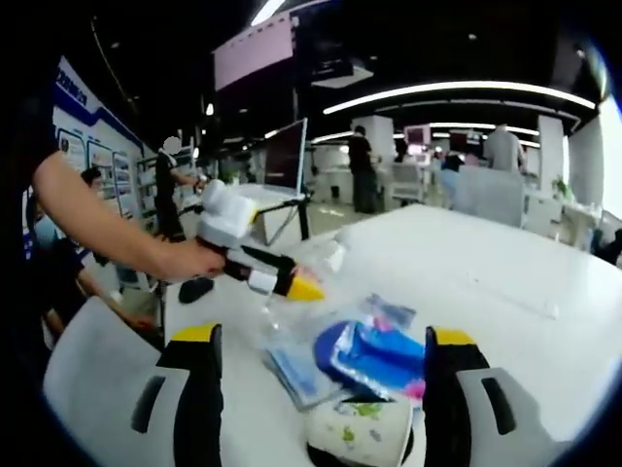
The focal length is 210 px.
Input: Between pixel (411, 305) and pixel (274, 402), which is nearer the lens? Reply in plain English.
Output: From the camera's viewpoint, the closer of pixel (274, 402) and pixel (411, 305) is pixel (274, 402).
Input: Work out how far pixel (438, 301) is from the camera's viewpoint. (in cm) Reply in plain English.
Output: The camera's distance to pixel (438, 301) comes out to 33.5 centimetres.
Input: How far would I have to move to get from pixel (390, 133) to pixel (426, 304) in a straight line in cm? Reply in plain English.
Output: Going straight from pixel (390, 133) to pixel (426, 304) covers 555.3 centimetres.
Input: i need the depth for pixel (390, 311)
(in cm) Reply in plain English.
Output: Looking through the camera, pixel (390, 311) is about 30.8 centimetres away.
Input: Out of pixel (426, 304) and pixel (390, 133), which one is the farther away? Reply in plain English.
Output: Of pixel (426, 304) and pixel (390, 133), the one with the larger depth is pixel (390, 133).
Input: How far from the camera would you say pixel (480, 264) is in cm? Reply in plain English.
Output: From the lens, pixel (480, 264) is about 42.2 centimetres away.
